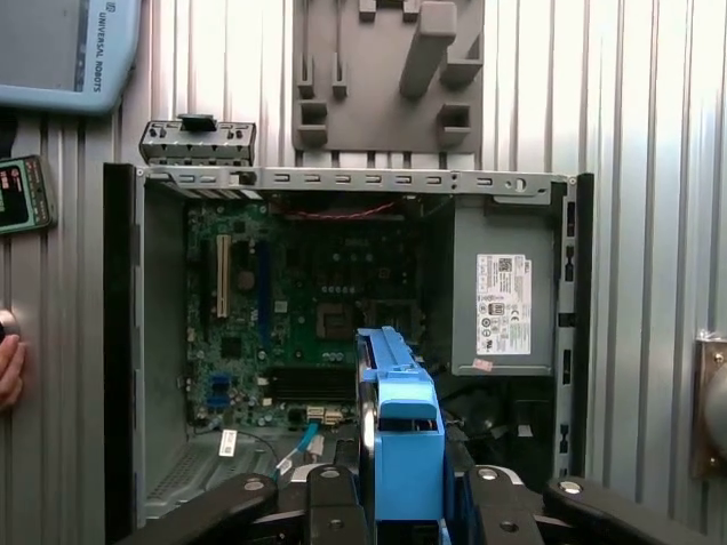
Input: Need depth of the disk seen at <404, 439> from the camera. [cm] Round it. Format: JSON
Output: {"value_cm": 13}
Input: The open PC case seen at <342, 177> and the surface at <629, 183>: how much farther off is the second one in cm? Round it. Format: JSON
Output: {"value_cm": 18}
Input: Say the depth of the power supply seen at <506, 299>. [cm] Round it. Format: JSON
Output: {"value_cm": 35}
